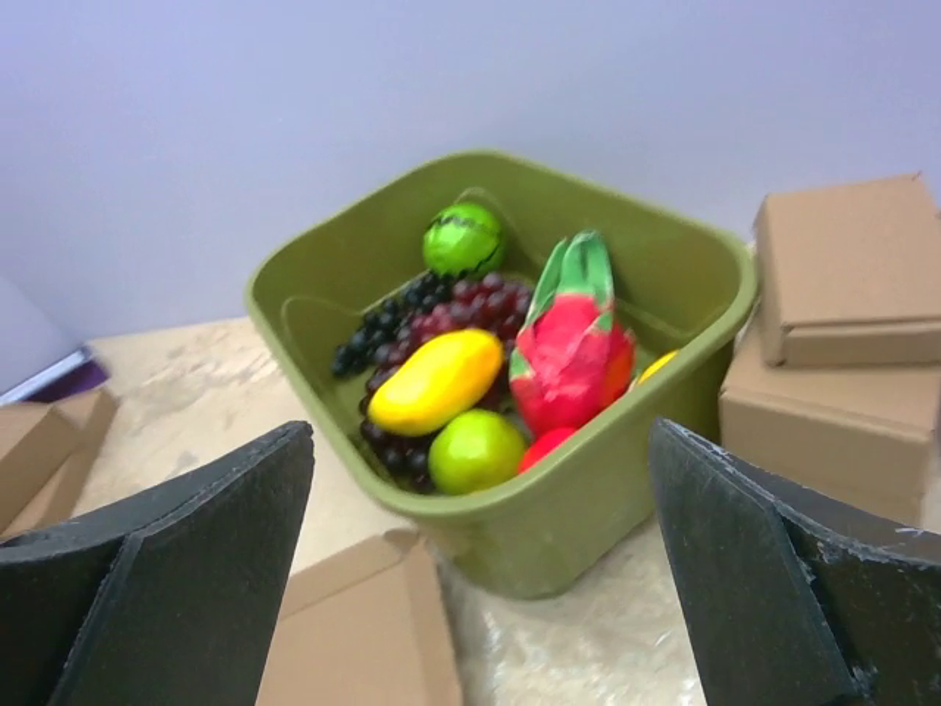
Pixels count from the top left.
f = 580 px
(1) Compared with panning left, does panning the camera right carry more or less chance of the box located at (847,253) blocking the middle of the view? Format: JSON
Solution: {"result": "more"}
(2) Would the box located at (847,253) be cut away before the middle if you cropped the photo bit by bit from its right side? Format: JSON
Solution: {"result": "yes"}
